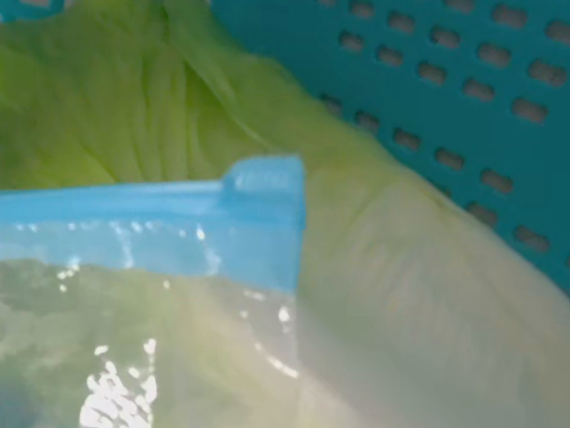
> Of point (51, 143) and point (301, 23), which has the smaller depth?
Point (51, 143)
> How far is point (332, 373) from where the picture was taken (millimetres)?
113mm
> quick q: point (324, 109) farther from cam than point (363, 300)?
Yes
